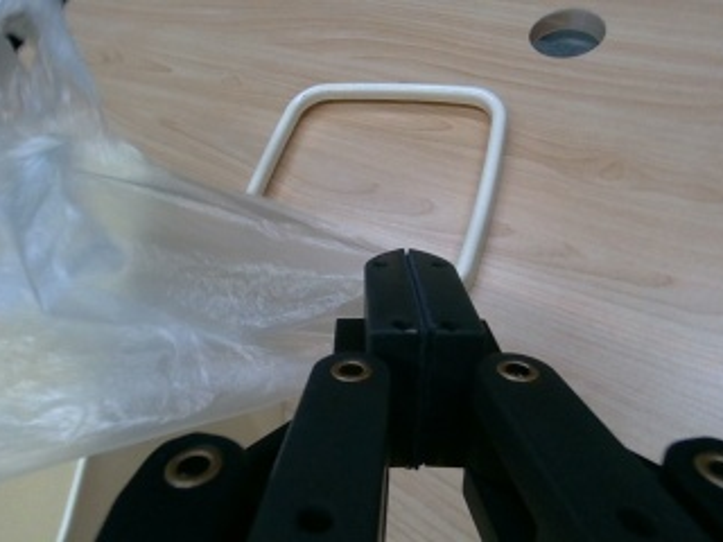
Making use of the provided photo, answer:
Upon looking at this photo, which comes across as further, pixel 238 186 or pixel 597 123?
pixel 238 186

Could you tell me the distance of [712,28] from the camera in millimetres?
315

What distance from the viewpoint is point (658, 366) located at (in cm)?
23.4

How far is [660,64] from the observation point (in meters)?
0.312

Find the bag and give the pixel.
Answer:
[71, 294]

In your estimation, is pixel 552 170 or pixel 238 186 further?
pixel 238 186

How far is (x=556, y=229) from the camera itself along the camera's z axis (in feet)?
0.916

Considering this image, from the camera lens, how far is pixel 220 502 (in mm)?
53

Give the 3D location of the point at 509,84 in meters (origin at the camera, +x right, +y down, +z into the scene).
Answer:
(0.101, -0.128, 0.336)

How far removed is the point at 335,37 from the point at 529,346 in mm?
301

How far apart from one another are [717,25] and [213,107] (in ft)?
1.193

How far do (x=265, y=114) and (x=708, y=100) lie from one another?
0.298 metres

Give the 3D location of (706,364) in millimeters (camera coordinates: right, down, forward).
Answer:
(161, 44, 229)

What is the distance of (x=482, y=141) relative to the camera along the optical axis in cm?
32.0

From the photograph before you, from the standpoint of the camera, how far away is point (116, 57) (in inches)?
18.89

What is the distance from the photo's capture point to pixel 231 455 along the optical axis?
0.060m

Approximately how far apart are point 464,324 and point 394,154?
0.265 meters

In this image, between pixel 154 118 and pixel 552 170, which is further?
pixel 154 118
